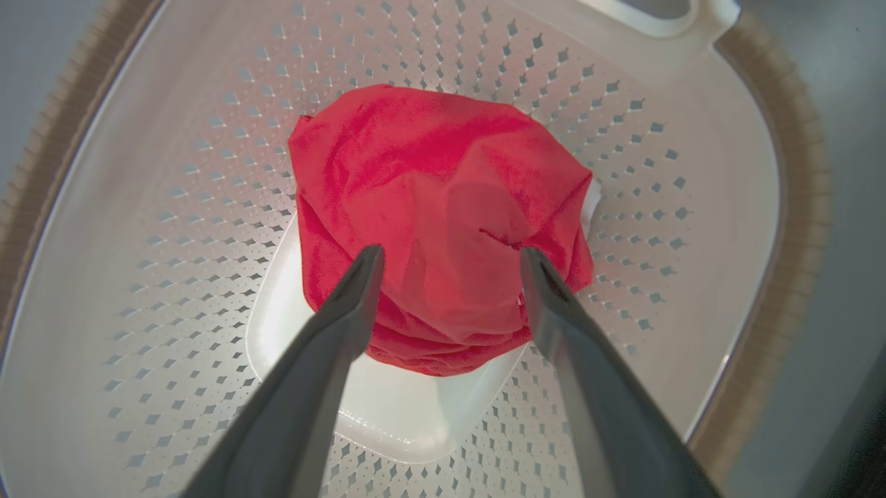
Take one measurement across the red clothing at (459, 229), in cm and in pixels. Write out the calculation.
True span: about 16.4 cm
Edges: (299, 231), (581, 229)
Span in the image = sqrt((581 - 299)^2 + (231 - 229)^2) = 282 px
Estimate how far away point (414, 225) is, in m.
0.16
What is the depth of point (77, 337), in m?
0.13
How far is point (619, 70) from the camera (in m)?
0.14
